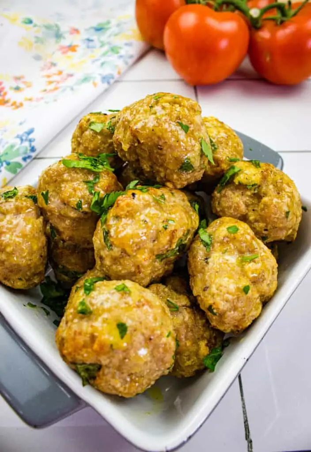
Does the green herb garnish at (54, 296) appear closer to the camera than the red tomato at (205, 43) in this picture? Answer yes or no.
Yes.
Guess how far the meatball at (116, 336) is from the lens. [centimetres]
Depth: 24.3 centimetres.
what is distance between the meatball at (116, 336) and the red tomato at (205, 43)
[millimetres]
I get 293 millimetres.
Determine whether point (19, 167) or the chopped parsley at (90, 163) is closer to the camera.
Should be the chopped parsley at (90, 163).
